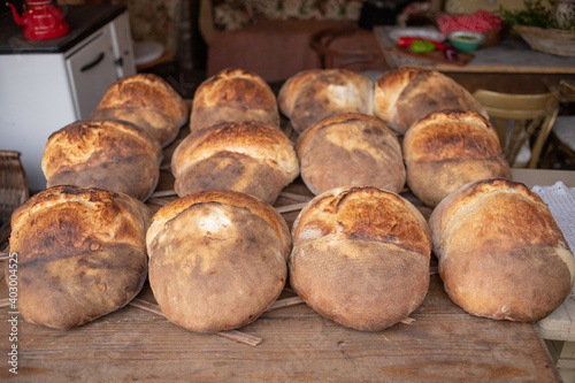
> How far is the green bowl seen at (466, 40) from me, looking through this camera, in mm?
Somewhere near 2883 millimeters.
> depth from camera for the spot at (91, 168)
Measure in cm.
Approximately 174.9 centimeters.
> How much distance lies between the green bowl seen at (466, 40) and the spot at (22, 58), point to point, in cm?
About 188.2 centimeters apart.
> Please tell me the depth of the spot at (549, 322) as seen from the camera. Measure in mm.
1507 millimeters or so.
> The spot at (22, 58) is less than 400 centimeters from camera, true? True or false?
True.
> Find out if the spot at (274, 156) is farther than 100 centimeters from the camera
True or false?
True.
